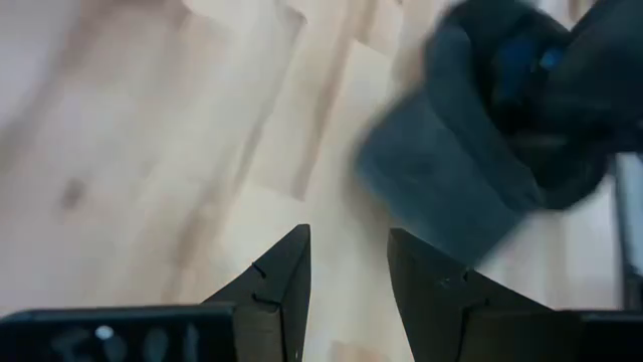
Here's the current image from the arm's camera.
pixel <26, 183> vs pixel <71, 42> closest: Pixel <26, 183>
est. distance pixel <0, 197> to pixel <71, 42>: 0.126 m
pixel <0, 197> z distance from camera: 0.197 m
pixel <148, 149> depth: 0.238 m
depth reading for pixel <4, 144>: 0.208 m
